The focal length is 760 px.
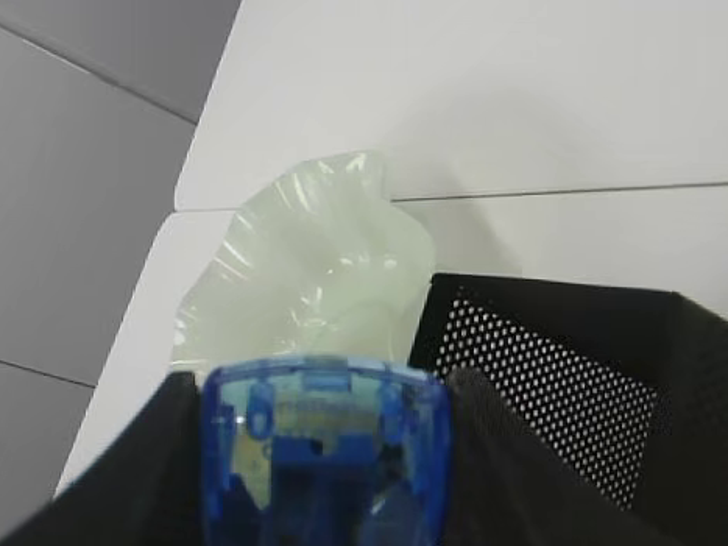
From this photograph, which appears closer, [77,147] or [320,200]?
[320,200]

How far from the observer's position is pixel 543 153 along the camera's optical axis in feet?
1.15

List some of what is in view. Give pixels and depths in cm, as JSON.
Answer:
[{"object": "blue pencil sharpener", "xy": [323, 503], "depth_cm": 11.1}, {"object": "pen holder", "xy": [604, 384], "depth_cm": 24.1}, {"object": "plate", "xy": [300, 261], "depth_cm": 43.8}]

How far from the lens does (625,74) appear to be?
12.85 inches

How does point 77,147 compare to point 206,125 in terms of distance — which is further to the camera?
point 77,147

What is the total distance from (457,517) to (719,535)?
0.08 m

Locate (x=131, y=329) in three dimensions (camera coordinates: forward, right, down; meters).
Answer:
(0.689, -0.211, 0.052)

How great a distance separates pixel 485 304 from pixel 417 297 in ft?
0.53

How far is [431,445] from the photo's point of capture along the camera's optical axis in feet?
0.36

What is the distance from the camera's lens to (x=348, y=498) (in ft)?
0.36

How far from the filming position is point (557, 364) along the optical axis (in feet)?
0.75

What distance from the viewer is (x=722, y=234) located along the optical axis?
269 millimetres

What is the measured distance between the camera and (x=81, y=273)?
110.6 cm

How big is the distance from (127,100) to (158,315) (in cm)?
57.8

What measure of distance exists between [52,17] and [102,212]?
282 millimetres

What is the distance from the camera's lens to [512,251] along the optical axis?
13.62 inches

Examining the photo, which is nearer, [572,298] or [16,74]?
[572,298]

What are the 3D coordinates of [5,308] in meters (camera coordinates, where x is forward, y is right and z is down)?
(1.054, -0.500, 0.049)
